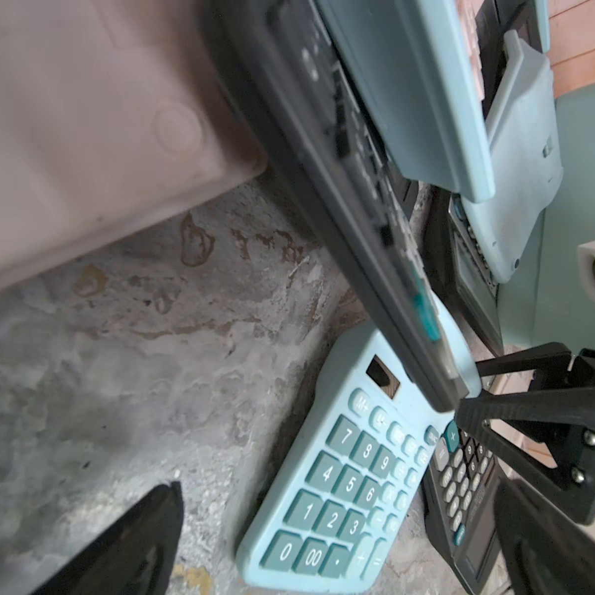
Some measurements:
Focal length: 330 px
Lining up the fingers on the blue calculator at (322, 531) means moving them 7 mm left and 63 mm down.
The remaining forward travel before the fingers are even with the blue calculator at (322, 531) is 27 mm.
